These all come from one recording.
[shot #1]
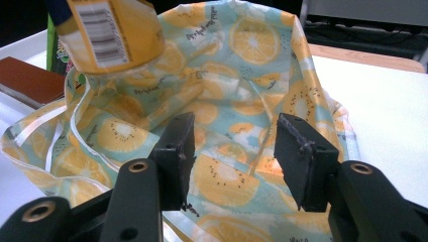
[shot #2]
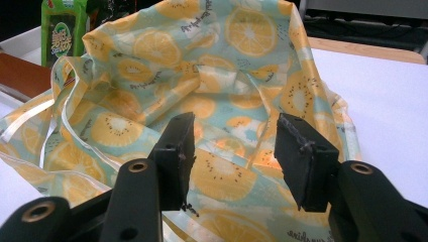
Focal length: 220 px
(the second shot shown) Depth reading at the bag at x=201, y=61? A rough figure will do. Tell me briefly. Depth: 25 cm.
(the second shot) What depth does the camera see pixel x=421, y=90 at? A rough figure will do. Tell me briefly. Estimated at 28 cm.
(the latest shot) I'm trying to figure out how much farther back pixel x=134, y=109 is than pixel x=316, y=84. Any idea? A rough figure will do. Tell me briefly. by 13 cm
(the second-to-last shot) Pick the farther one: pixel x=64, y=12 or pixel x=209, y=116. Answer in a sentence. The more distant is pixel x=209, y=116.
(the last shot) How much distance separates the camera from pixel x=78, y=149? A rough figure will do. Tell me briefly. 18 cm or so.
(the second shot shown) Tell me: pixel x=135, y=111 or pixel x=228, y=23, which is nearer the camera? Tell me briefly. Pixel x=228, y=23, by the look of it.
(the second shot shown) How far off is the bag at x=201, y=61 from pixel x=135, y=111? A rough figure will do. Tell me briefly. Straight line: 10 cm.
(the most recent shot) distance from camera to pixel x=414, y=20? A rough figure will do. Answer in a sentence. It's about 158 cm away.
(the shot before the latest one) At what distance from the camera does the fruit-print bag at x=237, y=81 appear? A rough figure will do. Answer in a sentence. The fruit-print bag at x=237, y=81 sits about 25 cm away.
